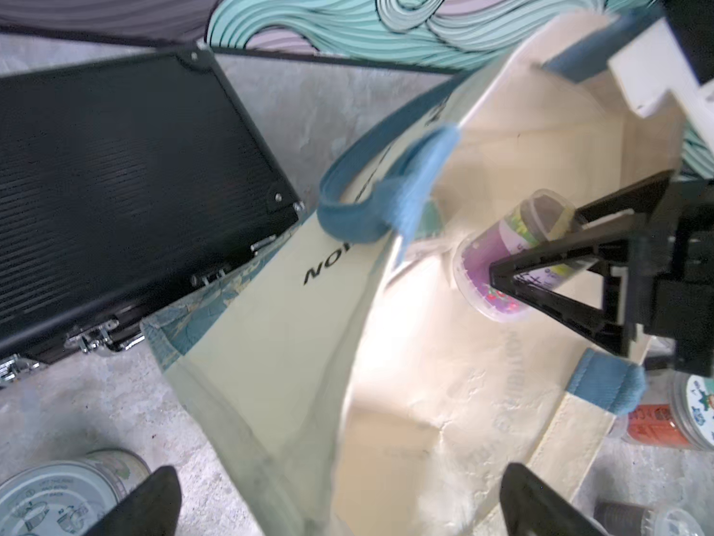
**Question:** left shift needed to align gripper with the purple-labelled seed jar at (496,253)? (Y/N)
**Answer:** N

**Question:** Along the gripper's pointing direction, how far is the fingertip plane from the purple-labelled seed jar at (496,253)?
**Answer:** 149 millimetres

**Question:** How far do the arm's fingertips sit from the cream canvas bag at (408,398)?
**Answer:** 229 millimetres

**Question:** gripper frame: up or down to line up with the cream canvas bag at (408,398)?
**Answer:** down

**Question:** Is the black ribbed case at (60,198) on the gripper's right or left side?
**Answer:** left

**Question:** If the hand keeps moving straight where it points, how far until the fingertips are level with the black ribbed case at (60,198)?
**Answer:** 179 millimetres

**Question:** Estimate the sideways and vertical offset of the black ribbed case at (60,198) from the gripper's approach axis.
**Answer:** left: 206 millimetres and up: 39 millimetres

